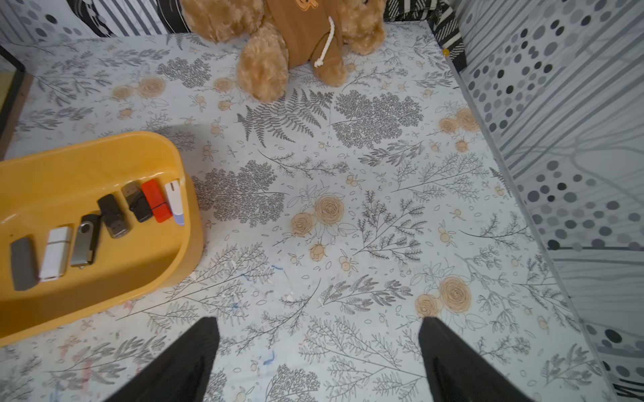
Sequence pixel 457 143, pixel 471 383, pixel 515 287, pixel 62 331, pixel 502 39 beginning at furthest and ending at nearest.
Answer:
pixel 502 39, pixel 457 143, pixel 515 287, pixel 62 331, pixel 471 383

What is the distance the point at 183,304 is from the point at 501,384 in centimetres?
28.4

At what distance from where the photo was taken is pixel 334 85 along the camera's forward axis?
0.371 m

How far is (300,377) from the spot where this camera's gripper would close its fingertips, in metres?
0.188

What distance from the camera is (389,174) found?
0.328 meters

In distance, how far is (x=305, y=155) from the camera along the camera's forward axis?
0.329 metres

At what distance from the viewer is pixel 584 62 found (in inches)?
11.49

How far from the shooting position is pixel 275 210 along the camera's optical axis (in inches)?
11.69

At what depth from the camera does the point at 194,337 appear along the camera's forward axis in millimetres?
80

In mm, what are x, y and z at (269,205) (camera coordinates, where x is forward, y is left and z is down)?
(298, 65, 6)

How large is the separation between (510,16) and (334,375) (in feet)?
1.845

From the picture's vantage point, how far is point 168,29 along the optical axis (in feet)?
1.329

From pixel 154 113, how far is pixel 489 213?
50.5 cm

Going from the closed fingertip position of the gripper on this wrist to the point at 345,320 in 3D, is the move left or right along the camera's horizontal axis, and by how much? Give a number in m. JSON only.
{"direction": "right", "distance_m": 0.030}

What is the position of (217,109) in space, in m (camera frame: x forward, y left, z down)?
(0.346, 0.156, -0.131)

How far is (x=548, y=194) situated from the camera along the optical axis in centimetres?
35.1

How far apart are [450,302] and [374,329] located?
0.100m

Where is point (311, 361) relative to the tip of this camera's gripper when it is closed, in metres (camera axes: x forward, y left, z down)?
(0.147, 0.009, 0.111)

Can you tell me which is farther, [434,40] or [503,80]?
[434,40]

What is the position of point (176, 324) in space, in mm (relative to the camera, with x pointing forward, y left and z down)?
(245, 155, 126)

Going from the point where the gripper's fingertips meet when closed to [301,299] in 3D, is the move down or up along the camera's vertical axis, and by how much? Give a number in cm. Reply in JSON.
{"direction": "down", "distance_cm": 5.7}

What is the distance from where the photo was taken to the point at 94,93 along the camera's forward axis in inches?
13.35

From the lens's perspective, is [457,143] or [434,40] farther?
[434,40]

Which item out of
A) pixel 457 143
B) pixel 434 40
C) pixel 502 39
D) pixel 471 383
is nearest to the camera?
pixel 471 383

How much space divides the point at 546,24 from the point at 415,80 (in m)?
0.179

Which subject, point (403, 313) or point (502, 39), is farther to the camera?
point (502, 39)

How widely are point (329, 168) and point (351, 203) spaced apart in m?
0.058
